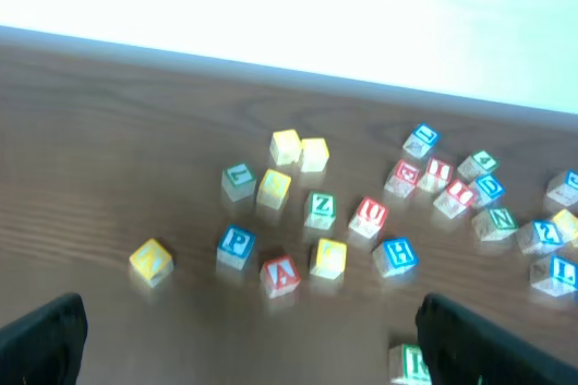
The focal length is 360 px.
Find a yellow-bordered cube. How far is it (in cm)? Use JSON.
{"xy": [327, 268], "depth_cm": 35.9}
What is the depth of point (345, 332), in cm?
35.6
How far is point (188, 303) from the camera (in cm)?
35.4
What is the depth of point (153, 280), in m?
0.344
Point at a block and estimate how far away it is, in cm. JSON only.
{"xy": [555, 279], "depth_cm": 37.7}
